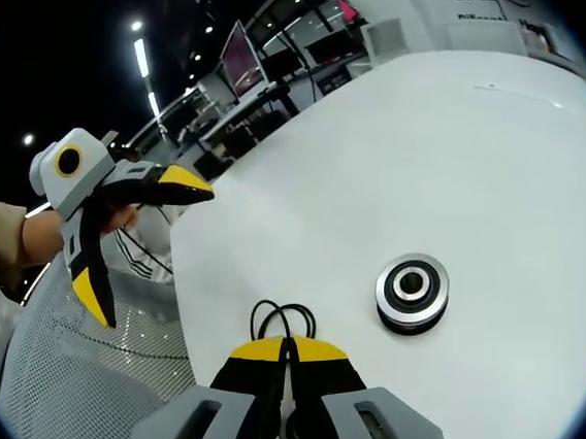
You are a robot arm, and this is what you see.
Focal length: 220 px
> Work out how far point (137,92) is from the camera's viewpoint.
approx. 267.0 cm
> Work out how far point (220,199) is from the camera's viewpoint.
approx. 38.9 cm
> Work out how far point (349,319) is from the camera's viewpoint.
approx. 12.0 cm
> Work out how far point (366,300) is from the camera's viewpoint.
approx. 12.4 cm
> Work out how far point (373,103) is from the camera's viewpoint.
approx. 35.8 cm
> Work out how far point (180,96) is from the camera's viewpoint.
approx. 390.7 cm
